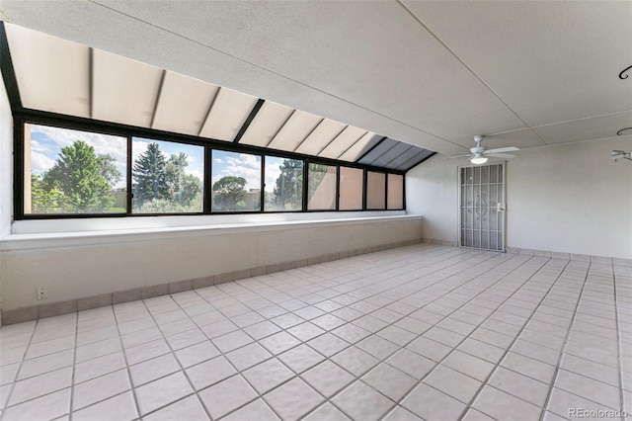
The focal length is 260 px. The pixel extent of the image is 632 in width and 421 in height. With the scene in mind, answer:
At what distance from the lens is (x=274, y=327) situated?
8.86ft

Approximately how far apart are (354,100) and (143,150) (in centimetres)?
320

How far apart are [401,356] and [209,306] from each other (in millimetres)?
2271

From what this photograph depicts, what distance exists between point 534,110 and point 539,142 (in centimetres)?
269

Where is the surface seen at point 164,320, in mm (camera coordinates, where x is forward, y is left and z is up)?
(2826, 1643, -1193)

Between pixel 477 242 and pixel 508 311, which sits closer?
pixel 508 311

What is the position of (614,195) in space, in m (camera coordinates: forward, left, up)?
(5.35, -6.13, 0.31)

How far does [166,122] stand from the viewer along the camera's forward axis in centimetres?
393

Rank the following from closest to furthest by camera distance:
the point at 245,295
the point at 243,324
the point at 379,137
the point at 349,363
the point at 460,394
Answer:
the point at 460,394 → the point at 349,363 → the point at 243,324 → the point at 245,295 → the point at 379,137

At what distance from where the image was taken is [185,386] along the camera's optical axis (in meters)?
1.82

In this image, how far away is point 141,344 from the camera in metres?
2.36

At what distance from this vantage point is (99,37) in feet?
7.36

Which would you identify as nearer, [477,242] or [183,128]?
[183,128]

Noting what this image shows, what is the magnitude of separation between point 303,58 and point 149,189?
9.90 ft

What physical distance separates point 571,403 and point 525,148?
256 inches

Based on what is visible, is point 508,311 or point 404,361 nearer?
point 404,361

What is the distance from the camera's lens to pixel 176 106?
12.4ft

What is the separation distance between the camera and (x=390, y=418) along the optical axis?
5.12 ft

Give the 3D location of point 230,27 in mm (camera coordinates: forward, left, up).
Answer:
(2131, 698, 1497)

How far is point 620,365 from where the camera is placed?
82.1 inches

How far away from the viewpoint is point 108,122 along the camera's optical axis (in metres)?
3.58

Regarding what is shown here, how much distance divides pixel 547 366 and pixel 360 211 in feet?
18.2

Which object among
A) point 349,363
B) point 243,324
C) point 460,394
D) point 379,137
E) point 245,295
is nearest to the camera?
point 460,394
